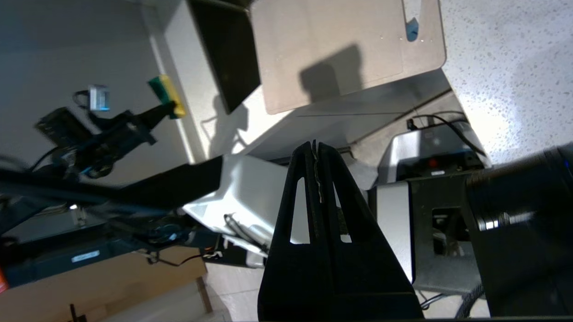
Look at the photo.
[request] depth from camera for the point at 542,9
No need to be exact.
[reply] Somewhere near 33 cm.
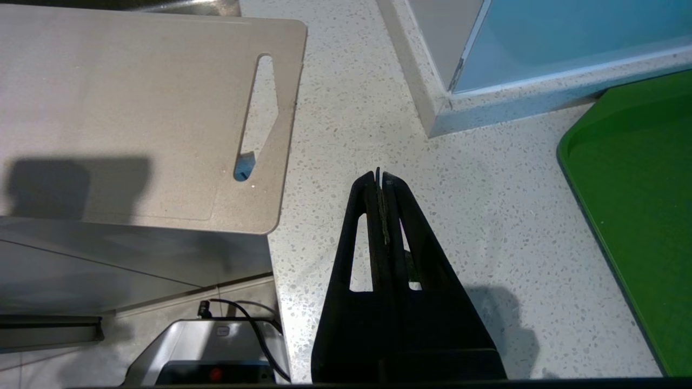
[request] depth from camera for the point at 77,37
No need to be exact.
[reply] Somewhere near 38 cm.
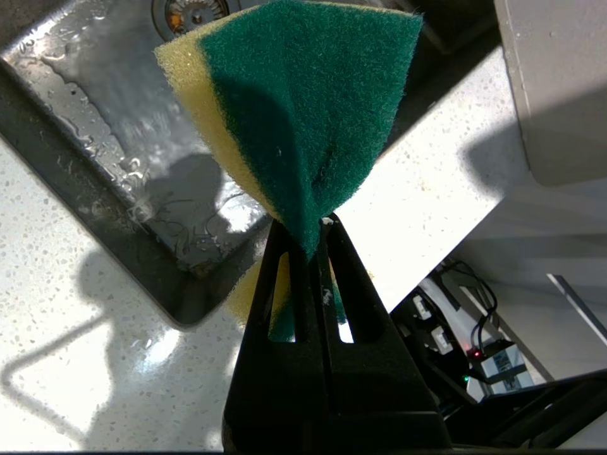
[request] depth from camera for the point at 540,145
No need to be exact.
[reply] Somewhere near 37 cm.
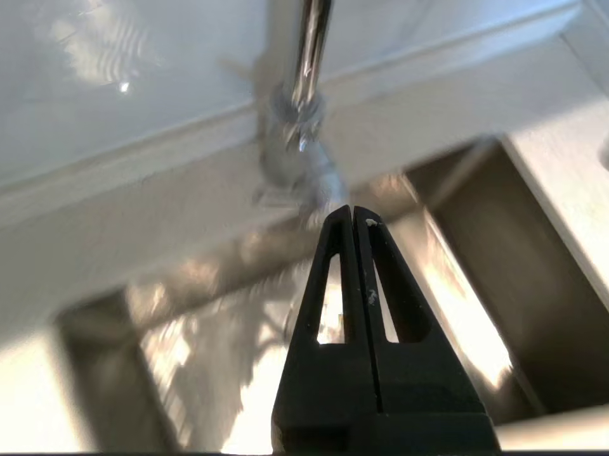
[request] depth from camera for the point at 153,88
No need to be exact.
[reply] Somewhere near 31 cm.
